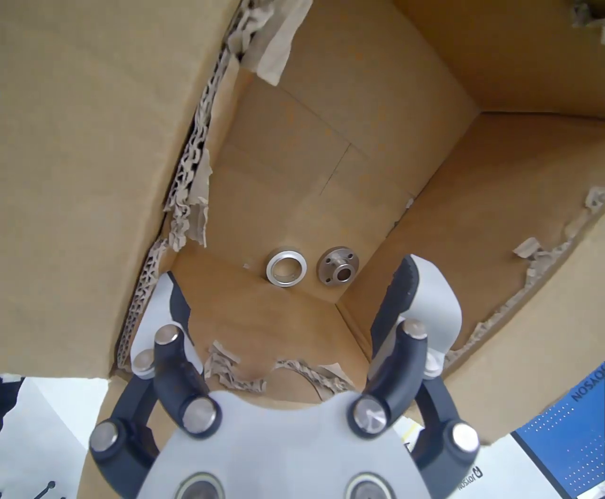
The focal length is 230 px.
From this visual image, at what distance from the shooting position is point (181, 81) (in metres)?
0.062

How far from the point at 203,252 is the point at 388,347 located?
22.5 centimetres

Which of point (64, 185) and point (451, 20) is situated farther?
point (451, 20)

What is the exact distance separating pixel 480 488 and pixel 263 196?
2.847 meters

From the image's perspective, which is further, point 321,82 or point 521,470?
point 521,470

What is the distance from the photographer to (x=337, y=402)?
56mm

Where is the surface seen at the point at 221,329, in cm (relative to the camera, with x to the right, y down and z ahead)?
(-6.1, 6.6, 18.9)

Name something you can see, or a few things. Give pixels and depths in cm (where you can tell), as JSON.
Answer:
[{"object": "plain silver ring", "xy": [286, 268]}, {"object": "round flange", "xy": [338, 265], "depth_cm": 28.2}]

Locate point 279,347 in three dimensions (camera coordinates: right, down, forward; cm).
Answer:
(-1.4, 8.7, 20.4)

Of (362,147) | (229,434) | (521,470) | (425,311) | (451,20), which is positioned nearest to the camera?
(229,434)

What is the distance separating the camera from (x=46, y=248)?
73 millimetres

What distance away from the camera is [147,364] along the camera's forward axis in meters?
0.075

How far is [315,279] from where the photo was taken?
0.299 m

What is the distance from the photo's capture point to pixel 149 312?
9.1 centimetres

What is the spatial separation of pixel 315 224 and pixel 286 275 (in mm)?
71

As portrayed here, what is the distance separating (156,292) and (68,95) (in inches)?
2.92

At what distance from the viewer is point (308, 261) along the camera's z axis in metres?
0.286

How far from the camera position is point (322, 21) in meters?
0.177
